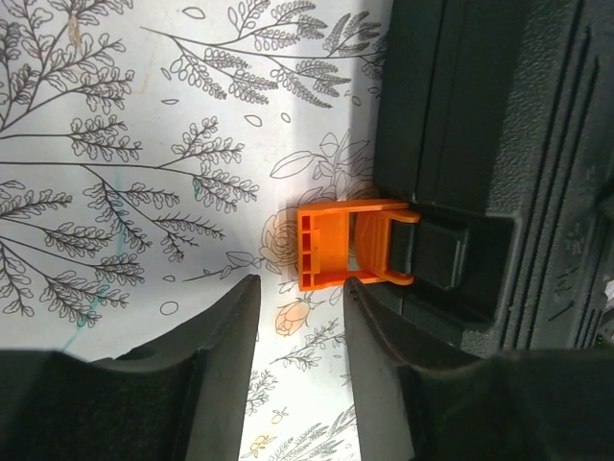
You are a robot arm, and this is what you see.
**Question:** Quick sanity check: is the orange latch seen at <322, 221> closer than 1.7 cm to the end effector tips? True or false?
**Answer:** False.

